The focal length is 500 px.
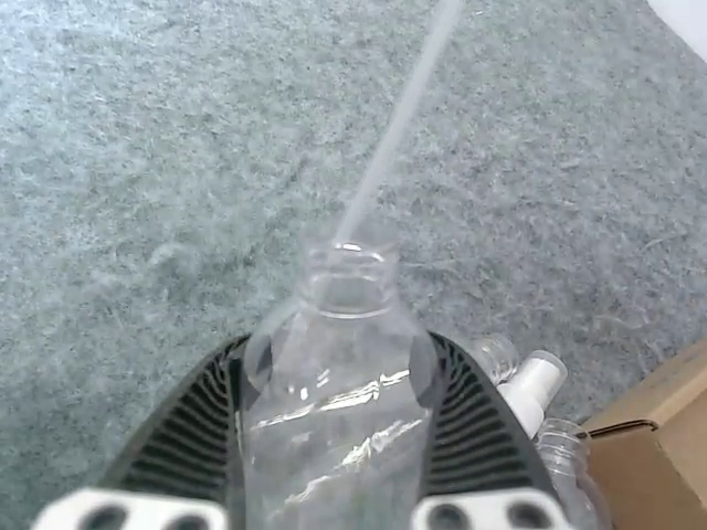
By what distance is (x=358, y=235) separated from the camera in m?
0.230

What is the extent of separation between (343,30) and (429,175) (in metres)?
0.107

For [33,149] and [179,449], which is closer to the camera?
[179,449]

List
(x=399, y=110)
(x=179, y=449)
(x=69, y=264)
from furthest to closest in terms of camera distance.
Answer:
1. (x=399, y=110)
2. (x=69, y=264)
3. (x=179, y=449)

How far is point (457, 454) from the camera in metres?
0.094

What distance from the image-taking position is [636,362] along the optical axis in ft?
0.789

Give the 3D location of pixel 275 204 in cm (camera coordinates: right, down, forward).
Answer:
(-4.0, -2.8, 22.9)

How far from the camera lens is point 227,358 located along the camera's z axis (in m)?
0.115

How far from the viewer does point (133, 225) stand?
21.0cm

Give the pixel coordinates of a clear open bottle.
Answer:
(333, 387)

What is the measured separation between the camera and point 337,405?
0.121 metres

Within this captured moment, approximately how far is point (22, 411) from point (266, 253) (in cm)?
10.4

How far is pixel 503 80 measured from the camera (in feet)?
0.994

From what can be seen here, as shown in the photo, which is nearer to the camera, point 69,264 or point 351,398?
point 351,398

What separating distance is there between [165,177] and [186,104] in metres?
0.044

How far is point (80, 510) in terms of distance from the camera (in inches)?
2.77

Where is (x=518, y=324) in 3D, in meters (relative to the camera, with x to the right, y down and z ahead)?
(0.071, 0.027, 0.230)

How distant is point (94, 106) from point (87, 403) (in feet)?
0.449
